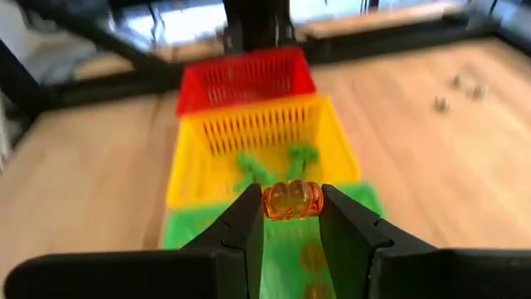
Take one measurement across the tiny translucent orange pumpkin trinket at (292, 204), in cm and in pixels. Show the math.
Real size: about 1.4 cm
Opposite edges: (291, 180), (294, 218)
Size in pixels = sqrt((294 - 291)^2 + (218 - 180)^2) = 38 px
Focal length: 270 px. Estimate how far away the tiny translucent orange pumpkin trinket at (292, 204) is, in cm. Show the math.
Distance from the camera = focal length * real size / size in pixels = 270 * 1.4 / 38 = 9.9 cm
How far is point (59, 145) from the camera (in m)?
0.360
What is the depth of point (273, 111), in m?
0.280
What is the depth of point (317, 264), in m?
0.211
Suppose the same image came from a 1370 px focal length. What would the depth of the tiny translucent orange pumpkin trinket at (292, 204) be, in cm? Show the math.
Distance from the camera = focal length * real size / size in pixels = 1370 * 1.4 / 38 = 50.5 cm
